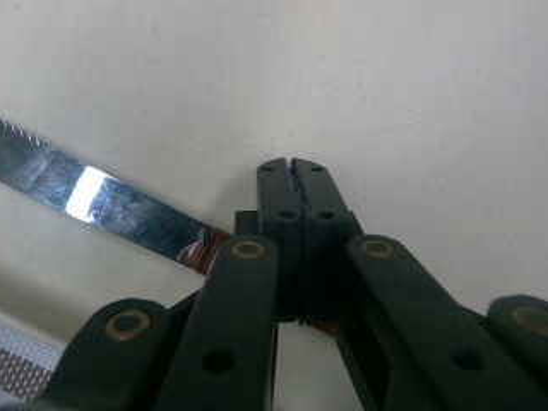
how far away is the spot at x=430, y=83 from the camera in this shot
[centimetres] Round it.
Answer:
It's 11 centimetres away.
how far away is the spot at x=357, y=326 from the camera in this shot
[centimetres] Round it.
Answer:
It's 8 centimetres away.
how far away is the spot at x=182, y=288 from the camera in this shot
[centimetres] Round it.
Answer:
It's 11 centimetres away.
how far away is the spot at x=310, y=353 from the camera in this shot
[centimetres] Round it.
Answer:
It's 11 centimetres away.
how far away is the spot at x=11, y=101 from the camera in this shot
[centimetres] Round it.
Answer:
It's 10 centimetres away.
how far away is the spot at x=208, y=156 from the camera in this shot
[centimetres] Round it.
Answer:
It's 11 centimetres away.
From the camera, how far is the spot at x=199, y=96 (centimetres)? Round it.
Answer:
It's 11 centimetres away.
